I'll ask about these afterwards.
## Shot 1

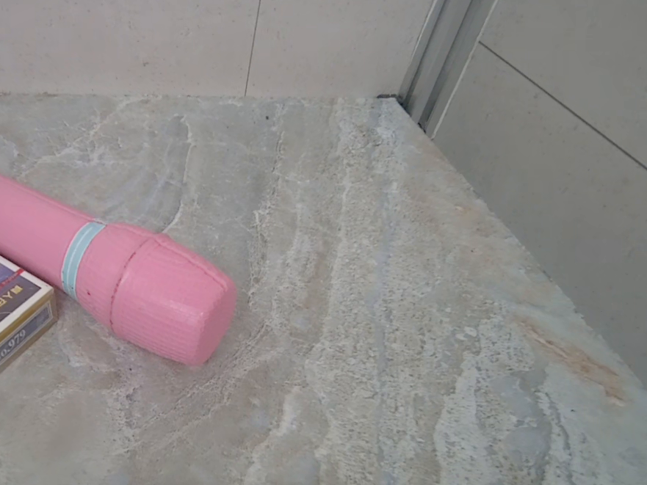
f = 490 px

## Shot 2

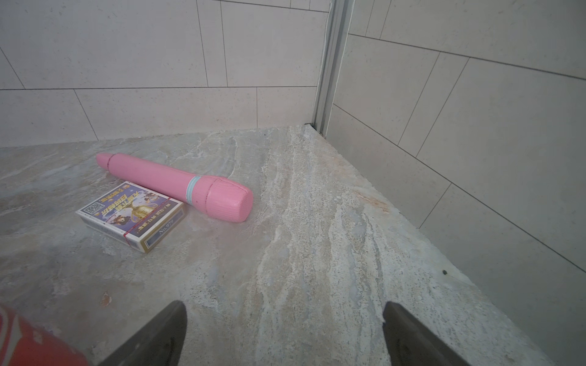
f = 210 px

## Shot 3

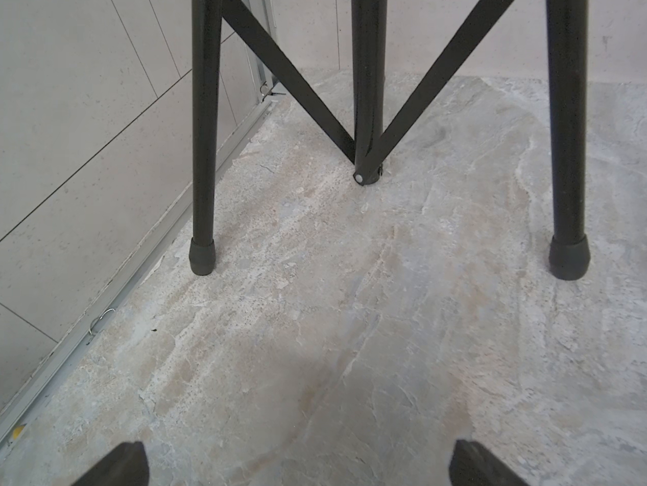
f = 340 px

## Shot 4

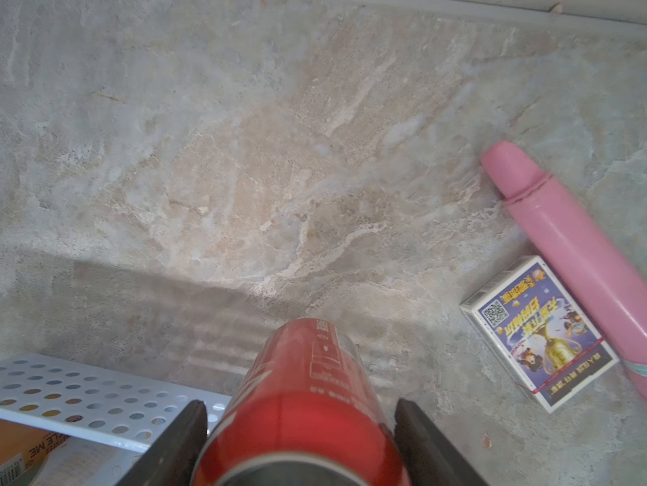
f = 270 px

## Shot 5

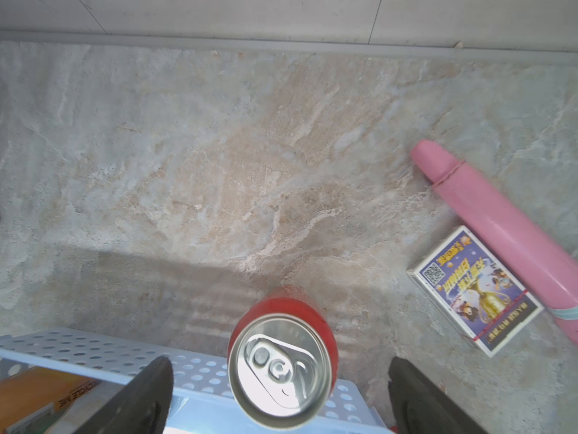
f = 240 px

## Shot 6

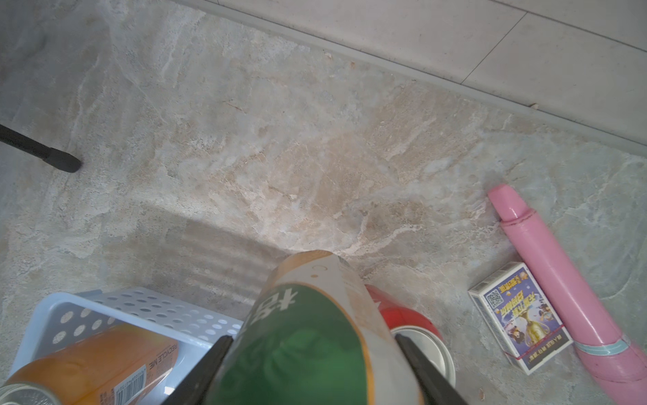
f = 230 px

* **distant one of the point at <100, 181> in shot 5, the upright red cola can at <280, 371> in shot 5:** The point at <100, 181> in shot 5
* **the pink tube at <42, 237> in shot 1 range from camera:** 0.197 metres
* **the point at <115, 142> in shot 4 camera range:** 0.225 metres
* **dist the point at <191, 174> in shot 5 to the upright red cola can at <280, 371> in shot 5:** 0.215 metres
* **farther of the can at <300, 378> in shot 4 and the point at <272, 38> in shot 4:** The point at <272, 38> in shot 4
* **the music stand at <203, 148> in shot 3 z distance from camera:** 0.186 metres
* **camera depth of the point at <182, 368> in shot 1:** 0.204 metres
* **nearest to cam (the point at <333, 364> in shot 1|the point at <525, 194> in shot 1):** The point at <333, 364> in shot 1
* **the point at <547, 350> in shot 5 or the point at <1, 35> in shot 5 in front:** The point at <547, 350> in shot 5
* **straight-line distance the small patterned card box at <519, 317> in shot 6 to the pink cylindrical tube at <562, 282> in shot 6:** 0.052 metres
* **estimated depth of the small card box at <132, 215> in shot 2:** 0.218 metres
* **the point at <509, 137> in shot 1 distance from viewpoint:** 0.430 metres
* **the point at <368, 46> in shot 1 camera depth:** 0.476 metres
